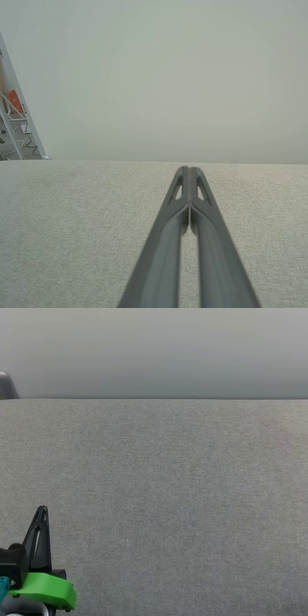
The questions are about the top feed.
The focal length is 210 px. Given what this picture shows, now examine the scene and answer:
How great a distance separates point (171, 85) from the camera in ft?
2.016

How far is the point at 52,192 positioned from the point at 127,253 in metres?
0.220

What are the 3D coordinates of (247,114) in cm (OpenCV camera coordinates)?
(27.0, -11.5, 57.8)

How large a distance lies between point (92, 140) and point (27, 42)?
0.369m

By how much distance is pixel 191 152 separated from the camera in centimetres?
69.1

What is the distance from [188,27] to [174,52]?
72 mm

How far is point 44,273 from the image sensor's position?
26.2cm

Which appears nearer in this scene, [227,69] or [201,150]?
[227,69]

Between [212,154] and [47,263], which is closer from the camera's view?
[47,263]

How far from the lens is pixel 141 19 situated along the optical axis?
563mm

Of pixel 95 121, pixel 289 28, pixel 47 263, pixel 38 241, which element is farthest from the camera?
pixel 95 121

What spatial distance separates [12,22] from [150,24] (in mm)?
459

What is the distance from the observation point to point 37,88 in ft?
2.557

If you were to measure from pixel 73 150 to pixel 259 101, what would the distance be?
0.693m

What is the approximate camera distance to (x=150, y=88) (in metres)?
0.642

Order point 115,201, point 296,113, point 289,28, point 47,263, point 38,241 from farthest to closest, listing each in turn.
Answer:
point 296,113, point 289,28, point 115,201, point 38,241, point 47,263

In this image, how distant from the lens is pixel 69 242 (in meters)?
0.298

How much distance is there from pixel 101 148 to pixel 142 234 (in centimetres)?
56.7

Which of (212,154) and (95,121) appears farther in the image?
(95,121)

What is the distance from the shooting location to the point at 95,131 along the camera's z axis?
0.785m

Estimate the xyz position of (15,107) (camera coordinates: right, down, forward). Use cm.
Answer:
(-177.5, -60.1, 291.7)

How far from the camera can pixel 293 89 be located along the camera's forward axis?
0.510 meters

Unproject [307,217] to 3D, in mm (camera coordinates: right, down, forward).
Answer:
(220, 92, 275)
